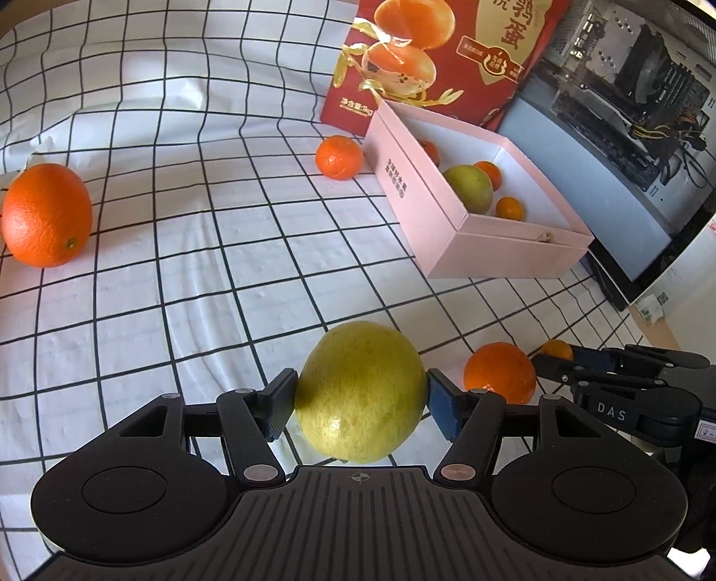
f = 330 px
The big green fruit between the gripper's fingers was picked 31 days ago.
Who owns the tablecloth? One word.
Unknown
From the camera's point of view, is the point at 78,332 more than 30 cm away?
No.
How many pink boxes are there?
There is one pink box.
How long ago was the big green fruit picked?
31 days ago
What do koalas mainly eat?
Eucalyptus leaves
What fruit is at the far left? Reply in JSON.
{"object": "orange"}
